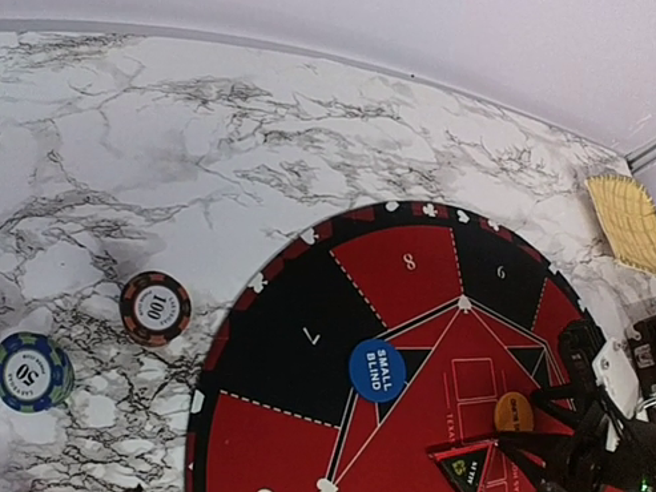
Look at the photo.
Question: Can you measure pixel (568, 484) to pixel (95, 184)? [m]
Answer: Approximately 0.418m

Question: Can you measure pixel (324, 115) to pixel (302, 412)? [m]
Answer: Approximately 0.273m

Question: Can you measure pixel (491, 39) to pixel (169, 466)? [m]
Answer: Approximately 0.535m

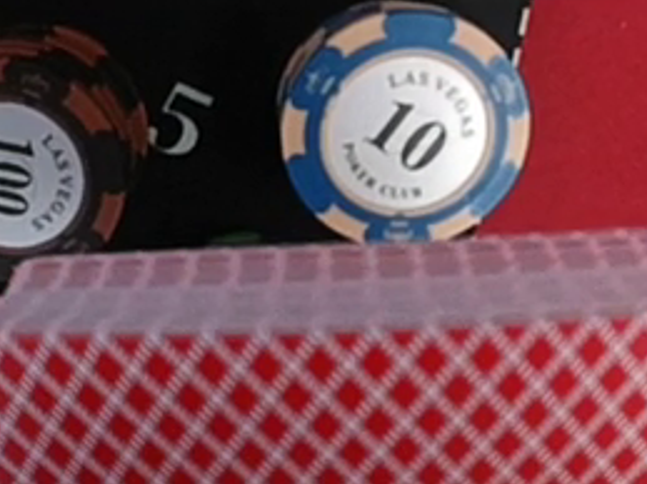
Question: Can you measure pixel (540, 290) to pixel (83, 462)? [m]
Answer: Approximately 0.038m

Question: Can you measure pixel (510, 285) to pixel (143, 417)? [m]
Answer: Approximately 0.029m

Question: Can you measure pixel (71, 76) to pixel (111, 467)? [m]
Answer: Approximately 0.081m

